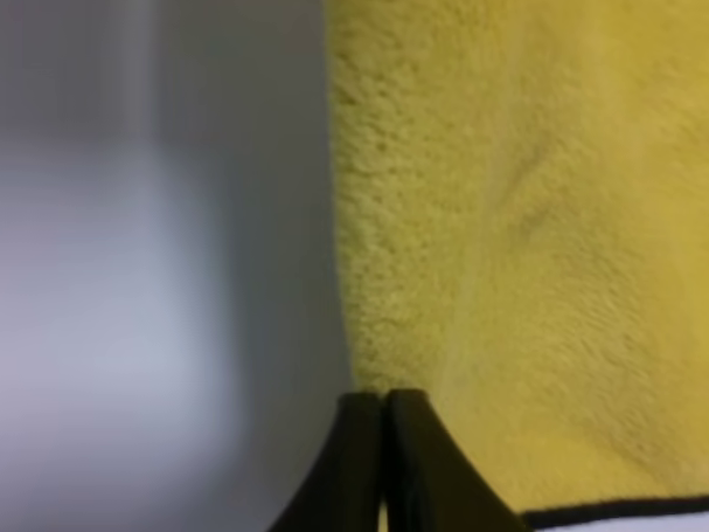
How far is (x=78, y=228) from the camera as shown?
16.9 centimetres

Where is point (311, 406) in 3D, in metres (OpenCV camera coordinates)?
(-0.012, 0.038, 0.192)

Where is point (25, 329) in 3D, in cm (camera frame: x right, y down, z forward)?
(-7.8, 1.5, 17.1)

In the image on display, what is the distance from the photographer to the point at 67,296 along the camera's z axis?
17.2 cm

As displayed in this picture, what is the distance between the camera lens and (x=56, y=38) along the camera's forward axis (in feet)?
0.521

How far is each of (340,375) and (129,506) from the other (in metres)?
0.064

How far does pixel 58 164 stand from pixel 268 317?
0.202ft

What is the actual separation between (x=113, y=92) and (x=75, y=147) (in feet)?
0.050

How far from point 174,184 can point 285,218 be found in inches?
1.10

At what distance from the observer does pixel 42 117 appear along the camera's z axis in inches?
6.37

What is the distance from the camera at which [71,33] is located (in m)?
0.159

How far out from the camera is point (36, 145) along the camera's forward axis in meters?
0.163

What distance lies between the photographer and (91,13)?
0.523 feet

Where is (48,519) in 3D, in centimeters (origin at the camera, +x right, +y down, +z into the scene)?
(-7.8, 6.5, 18.4)

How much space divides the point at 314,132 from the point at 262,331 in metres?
0.053

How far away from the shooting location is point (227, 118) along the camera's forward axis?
0.561 feet

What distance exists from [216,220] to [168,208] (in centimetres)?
1.2

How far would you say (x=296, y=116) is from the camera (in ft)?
0.571
